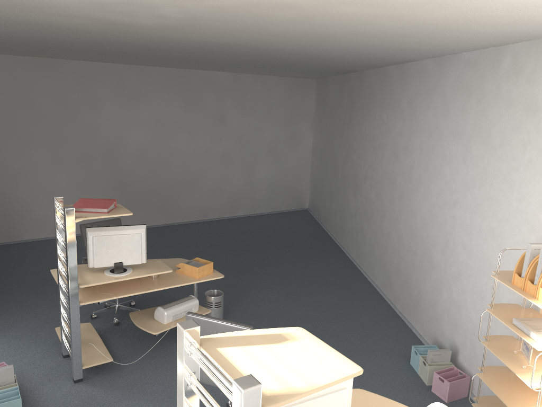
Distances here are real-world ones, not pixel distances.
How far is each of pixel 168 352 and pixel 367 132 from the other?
4.27m

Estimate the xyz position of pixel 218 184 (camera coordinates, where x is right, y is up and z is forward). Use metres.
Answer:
(-1.08, 0.40, 9.71)

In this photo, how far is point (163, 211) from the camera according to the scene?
30.0 feet

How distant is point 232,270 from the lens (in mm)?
6957

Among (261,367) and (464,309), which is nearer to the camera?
(261,367)

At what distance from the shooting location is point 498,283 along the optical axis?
3.81m

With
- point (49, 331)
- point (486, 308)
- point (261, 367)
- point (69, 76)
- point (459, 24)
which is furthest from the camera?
point (69, 76)

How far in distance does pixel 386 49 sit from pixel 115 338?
394 cm

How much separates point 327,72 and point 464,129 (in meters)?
4.17

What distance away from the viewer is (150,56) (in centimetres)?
641

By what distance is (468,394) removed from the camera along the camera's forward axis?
4.18 meters

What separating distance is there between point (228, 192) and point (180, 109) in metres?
2.00

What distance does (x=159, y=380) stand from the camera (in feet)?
13.7

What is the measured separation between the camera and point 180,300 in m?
4.83

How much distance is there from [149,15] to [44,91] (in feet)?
17.6

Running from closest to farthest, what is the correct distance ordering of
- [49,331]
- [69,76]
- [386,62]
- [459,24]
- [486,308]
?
[459,24] < [486,308] < [49,331] < [386,62] < [69,76]

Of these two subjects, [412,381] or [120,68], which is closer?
[412,381]

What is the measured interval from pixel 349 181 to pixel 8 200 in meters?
5.59

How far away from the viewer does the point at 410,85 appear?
18.2 feet

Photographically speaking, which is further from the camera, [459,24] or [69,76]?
[69,76]

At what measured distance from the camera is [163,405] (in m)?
3.86

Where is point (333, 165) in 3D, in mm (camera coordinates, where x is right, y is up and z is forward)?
(1196, 721, 8947)

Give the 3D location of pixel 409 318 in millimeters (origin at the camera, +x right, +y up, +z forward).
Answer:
(1619, -1335, 5470)
